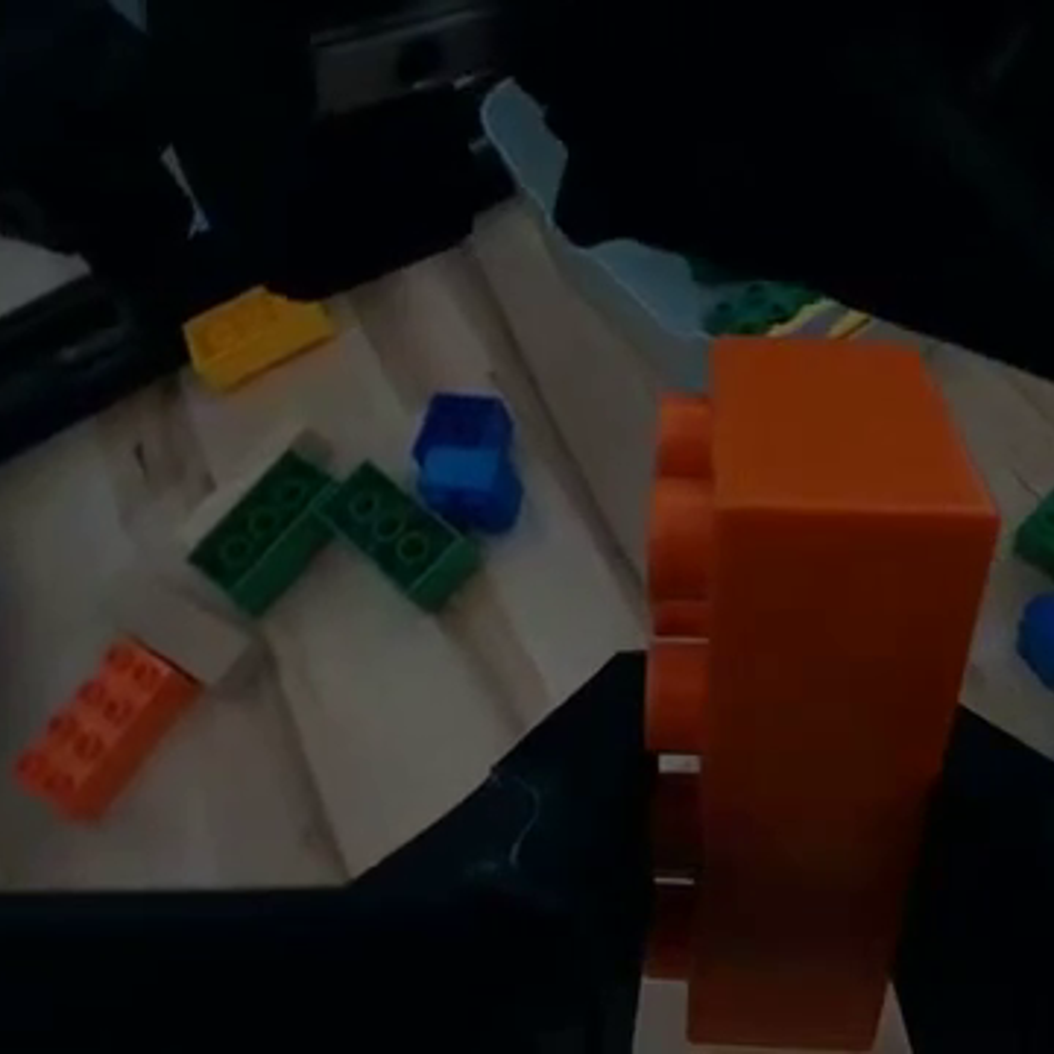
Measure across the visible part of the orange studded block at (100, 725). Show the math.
Physical size ≈ 3.6 cm
Opposite edges: (70, 701), (142, 760)
Apparent size = sqrt((142 - 70)^2 + (760 - 701)^2) = 93 px
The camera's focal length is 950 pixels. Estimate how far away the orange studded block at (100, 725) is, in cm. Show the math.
Distance from the camera = focal length * physical size / apparent size = 950 * 3.6 / 93 = 36.8 cm
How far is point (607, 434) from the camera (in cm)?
41.6
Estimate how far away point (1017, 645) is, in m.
0.338
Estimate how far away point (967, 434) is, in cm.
38.8
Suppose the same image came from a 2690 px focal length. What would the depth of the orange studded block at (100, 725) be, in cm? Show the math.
Distance from the camera = focal length * physical size / apparent size = 2690 * 3.6 / 93 = 104.1 cm
